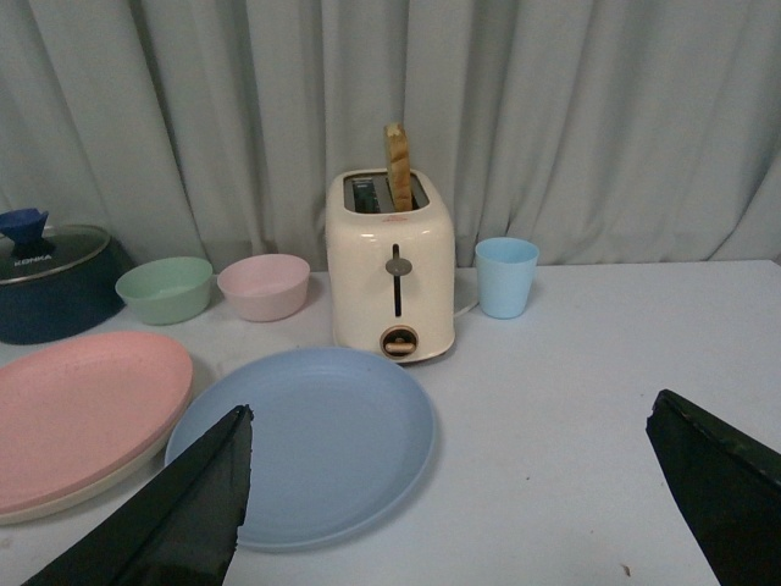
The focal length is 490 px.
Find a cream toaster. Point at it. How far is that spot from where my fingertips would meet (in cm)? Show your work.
Where the fingertips would meet: pixel (429, 408), depth ≈ 10.0 cm
Cream toaster: pixel (392, 259), depth ≈ 45.2 cm
Ahead = object depth − fingertip depth = 45.2 − 10.0 = 35.2 cm
Right of the fingertips ≈ -0.7 cm
Down from the fingertips ≈ -5.9 cm
Total distance = √(ahead² + right² + down²) = √(35.2² + (-0.7)² + (-5.9)²) = 35.7 cm
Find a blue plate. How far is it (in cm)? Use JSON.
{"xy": [343, 421], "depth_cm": 45.8}
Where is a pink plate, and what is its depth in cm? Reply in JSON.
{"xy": [93, 403], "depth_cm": 48.7}
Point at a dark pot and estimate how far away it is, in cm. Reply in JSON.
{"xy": [57, 277], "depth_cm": 56.2}
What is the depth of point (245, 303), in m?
0.601
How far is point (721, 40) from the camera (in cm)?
55.7
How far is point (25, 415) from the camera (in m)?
0.474
